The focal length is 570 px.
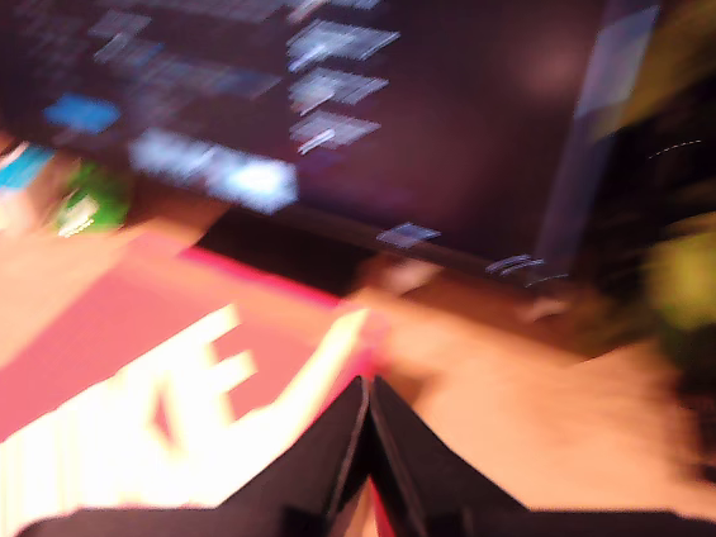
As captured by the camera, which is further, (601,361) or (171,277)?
(601,361)

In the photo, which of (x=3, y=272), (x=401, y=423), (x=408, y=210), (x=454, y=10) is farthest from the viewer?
(x=3, y=272)

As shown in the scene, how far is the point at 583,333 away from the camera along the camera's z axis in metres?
0.51

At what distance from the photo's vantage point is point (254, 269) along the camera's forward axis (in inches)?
23.11

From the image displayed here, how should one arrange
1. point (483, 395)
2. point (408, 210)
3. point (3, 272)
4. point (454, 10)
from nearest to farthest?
point (454, 10), point (408, 210), point (483, 395), point (3, 272)

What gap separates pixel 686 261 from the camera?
1.130 ft

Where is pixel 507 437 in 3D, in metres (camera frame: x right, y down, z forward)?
(0.117, 0.133, 0.453)

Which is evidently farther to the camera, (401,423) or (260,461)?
(260,461)

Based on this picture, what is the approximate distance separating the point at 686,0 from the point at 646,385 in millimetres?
315

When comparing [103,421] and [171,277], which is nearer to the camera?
[103,421]

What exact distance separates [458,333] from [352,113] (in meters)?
0.24

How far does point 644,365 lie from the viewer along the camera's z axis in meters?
0.49

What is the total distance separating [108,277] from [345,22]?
25.0cm

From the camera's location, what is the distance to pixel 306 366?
374mm

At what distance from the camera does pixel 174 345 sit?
1.270ft

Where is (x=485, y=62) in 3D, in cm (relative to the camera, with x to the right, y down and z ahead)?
(7.2, -11.7, 32.7)

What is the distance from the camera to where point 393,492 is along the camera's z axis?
93 millimetres

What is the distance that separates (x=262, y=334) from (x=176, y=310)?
66 millimetres

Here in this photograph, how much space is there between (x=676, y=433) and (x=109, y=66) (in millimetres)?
528

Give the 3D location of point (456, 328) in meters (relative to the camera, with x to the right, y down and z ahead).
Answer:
(0.091, 0.056, 0.532)

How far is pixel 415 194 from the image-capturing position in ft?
1.31

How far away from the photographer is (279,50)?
0.38 meters
